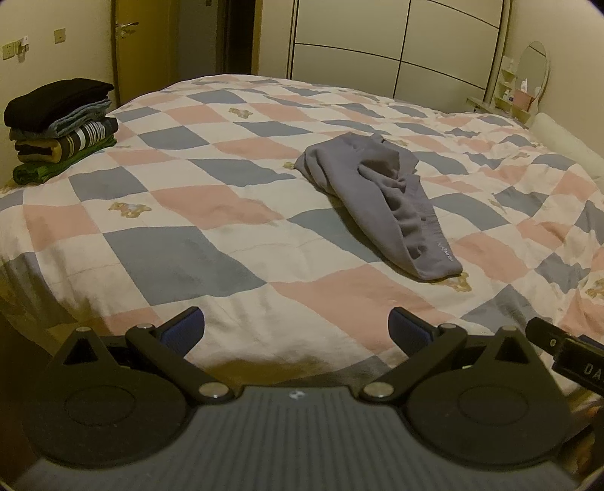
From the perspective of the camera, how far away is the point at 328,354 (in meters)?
0.257

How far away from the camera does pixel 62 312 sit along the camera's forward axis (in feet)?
0.896

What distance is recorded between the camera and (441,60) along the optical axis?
5.652 ft

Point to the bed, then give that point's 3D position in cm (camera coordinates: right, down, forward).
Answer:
(181, 264), at (-13.9, 2.8, 32.0)

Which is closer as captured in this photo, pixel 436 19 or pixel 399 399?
pixel 399 399

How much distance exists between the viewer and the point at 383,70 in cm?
188.9

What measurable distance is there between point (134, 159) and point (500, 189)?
36.75 inches

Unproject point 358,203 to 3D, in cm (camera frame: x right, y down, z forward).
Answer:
(9.1, -5.6, 41.0)

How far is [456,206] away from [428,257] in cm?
21.4

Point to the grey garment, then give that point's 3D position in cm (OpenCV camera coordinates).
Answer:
(373, 204), at (11.4, -5.6, 40.9)

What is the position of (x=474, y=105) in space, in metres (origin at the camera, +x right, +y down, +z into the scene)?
(1.360, -1.041, 1.678)

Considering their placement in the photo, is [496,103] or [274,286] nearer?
[274,286]

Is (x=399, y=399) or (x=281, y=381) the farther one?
(x=281, y=381)

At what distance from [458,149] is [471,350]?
964 millimetres

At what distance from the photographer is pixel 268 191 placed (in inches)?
18.89

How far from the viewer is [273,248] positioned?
14.56 inches

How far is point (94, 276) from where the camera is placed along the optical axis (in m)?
0.279

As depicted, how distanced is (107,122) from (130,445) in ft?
2.667

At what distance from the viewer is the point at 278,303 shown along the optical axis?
0.296 meters
